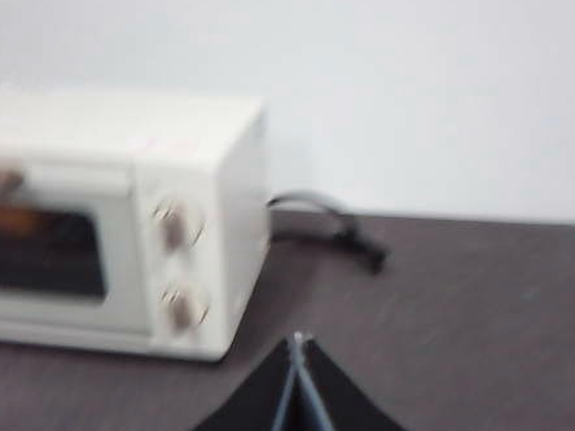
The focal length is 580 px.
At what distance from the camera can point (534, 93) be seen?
2.433ft

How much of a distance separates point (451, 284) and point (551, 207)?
248 mm

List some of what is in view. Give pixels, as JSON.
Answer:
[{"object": "black cord", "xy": [354, 240]}]

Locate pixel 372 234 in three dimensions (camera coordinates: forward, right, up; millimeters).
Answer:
(770, 112, -26)

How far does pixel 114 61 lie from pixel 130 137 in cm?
35.8

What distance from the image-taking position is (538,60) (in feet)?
2.377

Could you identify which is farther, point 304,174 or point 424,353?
point 304,174

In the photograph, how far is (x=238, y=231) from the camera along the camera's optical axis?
502mm

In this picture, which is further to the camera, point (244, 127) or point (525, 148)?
point (525, 148)

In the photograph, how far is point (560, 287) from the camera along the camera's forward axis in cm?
65.5

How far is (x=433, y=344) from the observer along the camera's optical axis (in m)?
0.555

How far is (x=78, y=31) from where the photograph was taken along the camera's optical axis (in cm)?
75.8

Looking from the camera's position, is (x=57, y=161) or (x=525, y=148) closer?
(x=57, y=161)

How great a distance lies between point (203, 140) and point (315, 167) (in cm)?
37.3

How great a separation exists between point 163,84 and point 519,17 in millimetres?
451

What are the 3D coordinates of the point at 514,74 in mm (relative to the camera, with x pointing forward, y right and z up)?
(734, 284, 176)

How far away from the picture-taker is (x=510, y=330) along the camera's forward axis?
0.580 meters

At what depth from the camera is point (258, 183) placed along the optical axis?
572mm
